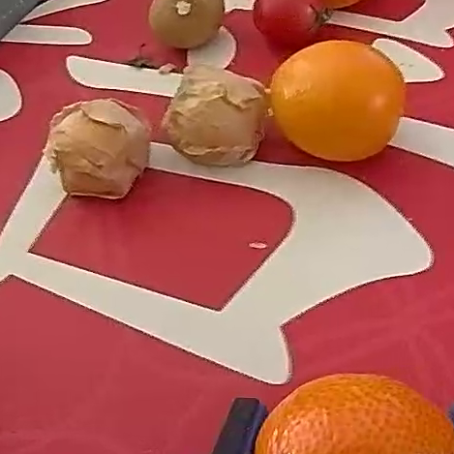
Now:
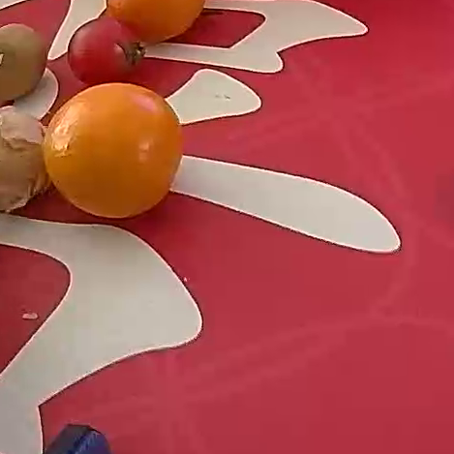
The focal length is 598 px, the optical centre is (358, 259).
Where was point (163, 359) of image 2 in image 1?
[401, 285]
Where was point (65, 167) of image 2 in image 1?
[297, 116]
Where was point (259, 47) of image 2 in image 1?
[428, 24]
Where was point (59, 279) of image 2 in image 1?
[284, 214]
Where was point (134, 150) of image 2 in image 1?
[368, 104]
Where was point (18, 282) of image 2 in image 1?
[241, 216]
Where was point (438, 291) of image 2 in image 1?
out of view
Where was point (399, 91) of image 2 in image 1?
out of view
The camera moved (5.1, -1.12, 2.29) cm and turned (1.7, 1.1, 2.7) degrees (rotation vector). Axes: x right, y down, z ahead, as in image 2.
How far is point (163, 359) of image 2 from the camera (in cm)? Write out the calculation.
Match in image 1: (401, 285)
Lens distortion: too large to triangulate
Depth by eye ≈ 12.5 cm
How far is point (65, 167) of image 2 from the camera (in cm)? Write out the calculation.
Match in image 1: (297, 116)
Lens distortion: too large to triangulate
Depth by eye ≈ 13.1 cm
